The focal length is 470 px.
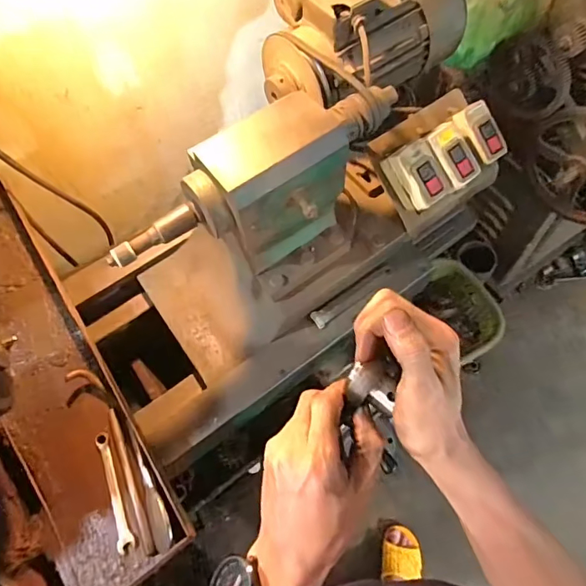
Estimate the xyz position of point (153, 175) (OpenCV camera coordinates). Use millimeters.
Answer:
(-364, -306, 1183)

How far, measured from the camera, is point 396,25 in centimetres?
63.4

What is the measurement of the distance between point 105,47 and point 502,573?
104.6 cm

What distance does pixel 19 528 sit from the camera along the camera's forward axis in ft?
1.80

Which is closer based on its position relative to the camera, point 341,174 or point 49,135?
point 341,174

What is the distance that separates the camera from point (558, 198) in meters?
1.04

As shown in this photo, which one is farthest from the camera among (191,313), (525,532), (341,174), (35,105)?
(35,105)

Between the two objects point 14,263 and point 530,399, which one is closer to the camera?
point 14,263

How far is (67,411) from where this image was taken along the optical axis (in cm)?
60.0

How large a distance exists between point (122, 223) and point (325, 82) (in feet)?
2.60

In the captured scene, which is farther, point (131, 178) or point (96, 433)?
point (131, 178)

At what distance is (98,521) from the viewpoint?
546 mm

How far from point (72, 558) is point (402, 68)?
29.91 inches

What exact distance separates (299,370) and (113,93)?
0.76 meters

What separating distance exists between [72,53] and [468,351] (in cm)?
114.5

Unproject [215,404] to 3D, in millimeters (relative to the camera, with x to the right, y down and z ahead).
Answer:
(-99, 141, 607)

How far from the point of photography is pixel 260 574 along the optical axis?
32.1 centimetres

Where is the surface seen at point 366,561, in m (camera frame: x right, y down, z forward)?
(0.184, 0.673, 1.237)

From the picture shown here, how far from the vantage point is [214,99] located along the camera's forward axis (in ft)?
3.65

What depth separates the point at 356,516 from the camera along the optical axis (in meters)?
0.32

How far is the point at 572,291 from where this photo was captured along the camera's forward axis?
141.5 centimetres

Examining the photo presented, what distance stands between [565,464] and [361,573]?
59.6 cm

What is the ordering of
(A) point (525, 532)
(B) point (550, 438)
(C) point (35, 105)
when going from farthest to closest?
(B) point (550, 438), (C) point (35, 105), (A) point (525, 532)
